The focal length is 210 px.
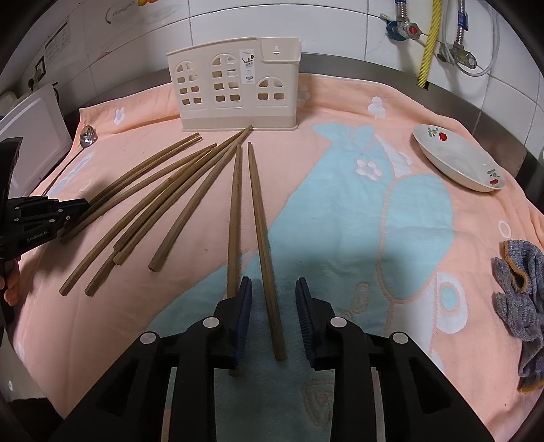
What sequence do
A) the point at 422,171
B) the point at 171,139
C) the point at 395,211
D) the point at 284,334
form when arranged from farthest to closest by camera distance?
1. the point at 171,139
2. the point at 422,171
3. the point at 395,211
4. the point at 284,334

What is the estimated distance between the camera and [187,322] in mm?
116

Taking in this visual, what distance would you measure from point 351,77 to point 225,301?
396mm

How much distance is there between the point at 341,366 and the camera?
5.5cm

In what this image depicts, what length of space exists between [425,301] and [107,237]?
0.277 m

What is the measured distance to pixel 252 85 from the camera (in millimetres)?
230

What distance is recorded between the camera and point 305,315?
0.091m

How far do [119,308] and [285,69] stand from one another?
31.0cm

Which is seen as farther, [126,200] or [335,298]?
[126,200]

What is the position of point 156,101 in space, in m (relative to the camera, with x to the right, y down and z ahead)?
(-0.237, -0.268, 0.321)

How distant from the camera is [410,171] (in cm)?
21.8

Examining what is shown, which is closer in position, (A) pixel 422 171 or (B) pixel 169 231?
(B) pixel 169 231

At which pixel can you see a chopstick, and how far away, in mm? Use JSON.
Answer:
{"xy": [264, 245], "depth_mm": 151}

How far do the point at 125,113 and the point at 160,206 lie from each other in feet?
1.234

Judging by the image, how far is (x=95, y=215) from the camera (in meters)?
0.179

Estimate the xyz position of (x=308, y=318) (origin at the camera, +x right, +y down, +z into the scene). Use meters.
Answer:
(0.017, 0.038, 0.086)

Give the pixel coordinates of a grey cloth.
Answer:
[524, 299]

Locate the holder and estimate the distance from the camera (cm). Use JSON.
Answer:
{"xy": [235, 88], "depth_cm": 23.5}

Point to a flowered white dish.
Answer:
(456, 160)

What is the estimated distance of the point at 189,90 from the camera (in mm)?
243

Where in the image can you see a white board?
(31, 136)

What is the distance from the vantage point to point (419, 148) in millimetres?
256
